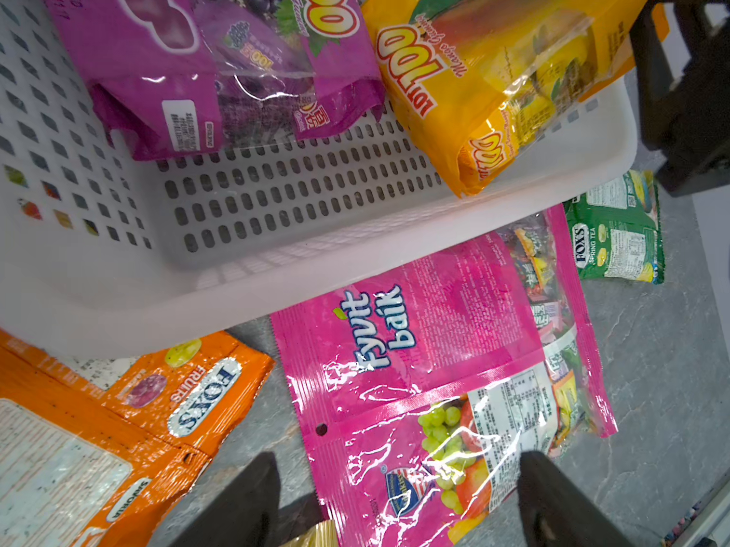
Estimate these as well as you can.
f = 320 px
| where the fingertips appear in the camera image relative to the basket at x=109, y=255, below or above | below |
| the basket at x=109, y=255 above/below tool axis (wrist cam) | 3.8 centimetres up |
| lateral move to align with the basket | 11.7 centimetres left |
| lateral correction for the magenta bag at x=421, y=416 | right |
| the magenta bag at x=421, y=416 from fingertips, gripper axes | 1.9 centimetres right, then 8.9 centimetres down, then 10.0 centimetres forward |
